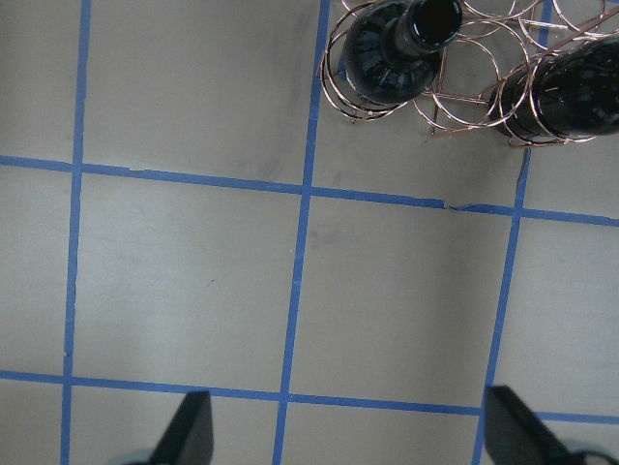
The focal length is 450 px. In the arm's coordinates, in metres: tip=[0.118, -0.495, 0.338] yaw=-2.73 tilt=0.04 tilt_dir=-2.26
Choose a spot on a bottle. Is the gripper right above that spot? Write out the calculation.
Bottle: pixel (394, 43)
Spot straight below the gripper: (312, 263)
Offset right in the image ≈ 0.044 m
Offset up in the image ≈ 0.163 m
Image right, in the arm's axes = (cos(yaw), sin(yaw)) = (cos(-2.73), sin(-2.73)) = (-0.916, -0.400)
Image up, in the arm's axes = (-sin(yaw), cos(yaw)) = (0.400, -0.916)
Move = offset right × image right + offset up × image up = 0.044 × (-0.916, -0.400) + 0.163 × (0.400, -0.916) = (0.025, -0.167) m
Goal = tip + move = (0.118, -0.495) + (0.025, -0.167) = (0.143, -0.662) m
Length of the move = √(0.025² + (-0.167)²) = 0.169 m
Lined up (within 0.02 m)? 0.169 ≥ 0.02, so no
